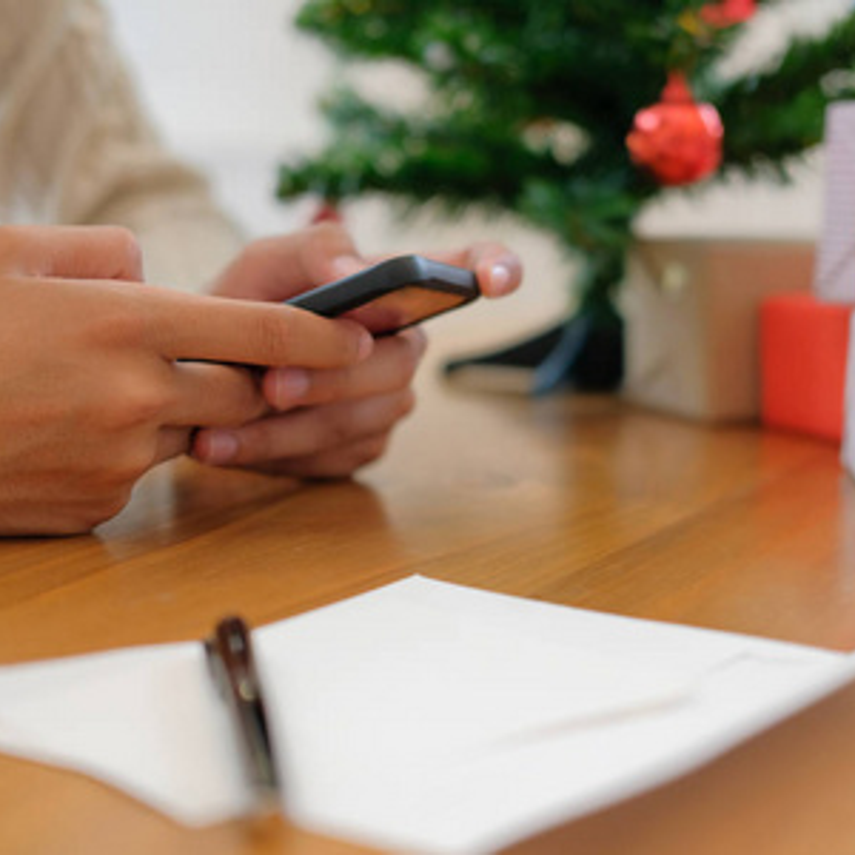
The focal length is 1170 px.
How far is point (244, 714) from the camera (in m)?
0.30
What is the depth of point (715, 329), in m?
0.92
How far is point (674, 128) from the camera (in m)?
0.87
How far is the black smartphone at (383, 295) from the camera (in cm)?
57.1
